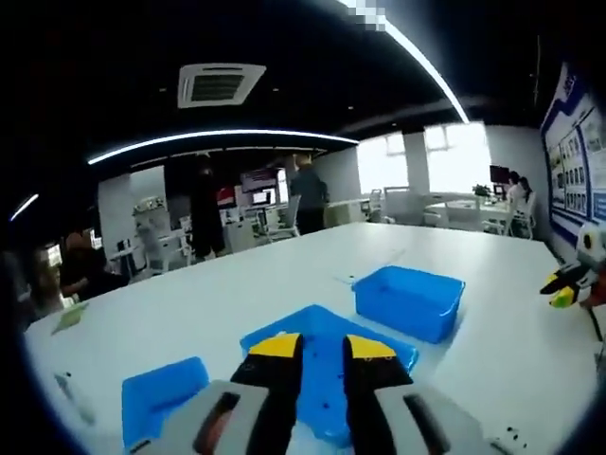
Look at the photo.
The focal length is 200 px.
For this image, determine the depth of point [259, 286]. I'd estimate 495 mm.
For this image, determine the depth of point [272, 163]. I'd estimate 4755 mm.
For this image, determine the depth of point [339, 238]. I'd estimate 913 mm.
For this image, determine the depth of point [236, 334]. I'd estimate 303 mm.
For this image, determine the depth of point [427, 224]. I'd estimate 1976 mm.
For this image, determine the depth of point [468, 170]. I'd estimate 3186 mm.
